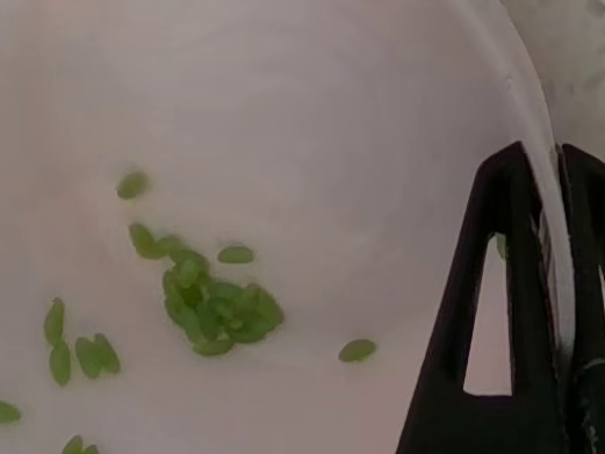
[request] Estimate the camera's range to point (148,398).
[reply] roughly 16.8 cm
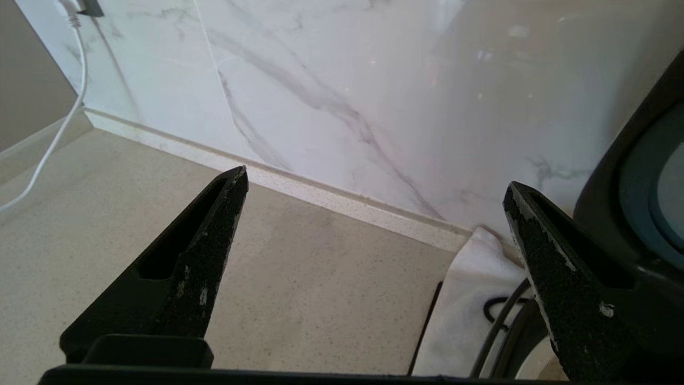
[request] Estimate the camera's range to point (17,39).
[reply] roughly 62.5 cm
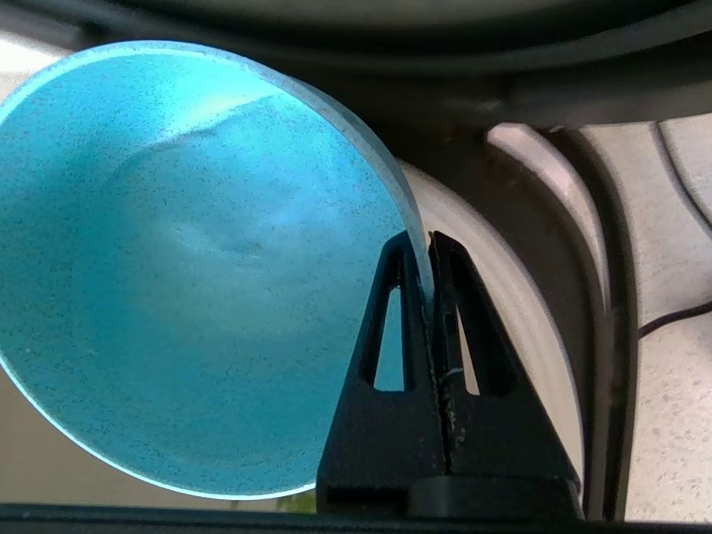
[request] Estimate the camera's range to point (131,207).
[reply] roughly 15.2 cm
